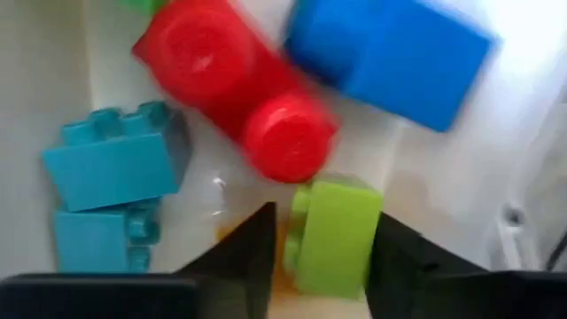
the red block located at column 239, row 89 observed depth	7.3 cm
camera range to the light green block located at column 332, row 235	8.1 cm
estimated depth of the spot at pixel column 233, row 30	6.6 cm
sensor-to-spot at pixel column 274, row 227 distance	8.8 cm
point-to-point distance the light green block located at column 332, row 235–the red block located at column 239, row 89	4.7 cm
